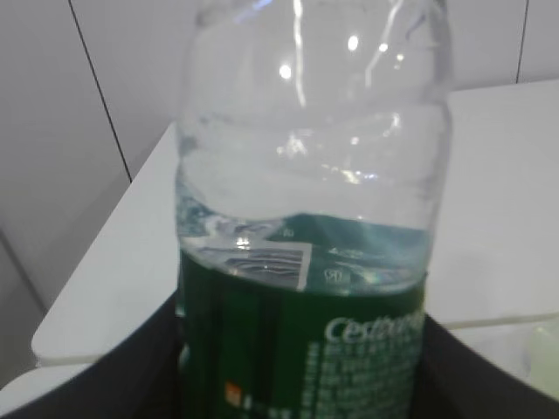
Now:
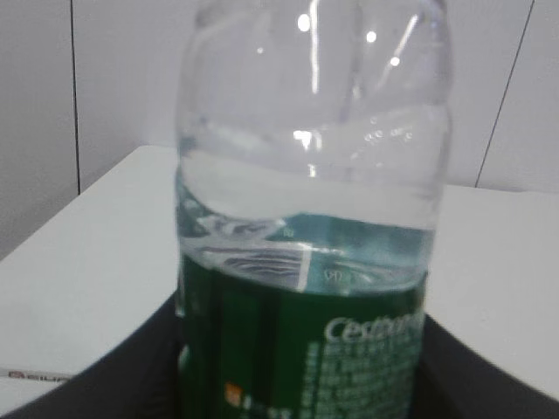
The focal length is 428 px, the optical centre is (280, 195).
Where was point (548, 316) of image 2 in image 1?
out of view
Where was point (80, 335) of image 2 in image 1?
hidden
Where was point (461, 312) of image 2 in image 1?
[514, 217]
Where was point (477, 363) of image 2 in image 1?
on the gripper
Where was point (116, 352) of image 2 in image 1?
on the gripper
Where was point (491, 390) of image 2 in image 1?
on the gripper
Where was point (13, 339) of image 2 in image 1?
[106, 324]
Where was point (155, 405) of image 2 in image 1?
on the gripper
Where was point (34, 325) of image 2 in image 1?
[121, 308]
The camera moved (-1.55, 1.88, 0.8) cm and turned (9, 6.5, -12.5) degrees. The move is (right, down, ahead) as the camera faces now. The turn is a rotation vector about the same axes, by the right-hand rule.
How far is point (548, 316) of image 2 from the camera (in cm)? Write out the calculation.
Same point in image 1: out of view, so can't triangulate
Depth ≈ 45.3 cm
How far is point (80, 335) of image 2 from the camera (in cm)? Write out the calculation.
Same point in image 1: hidden, so can't triangulate
Depth ≈ 33.5 cm
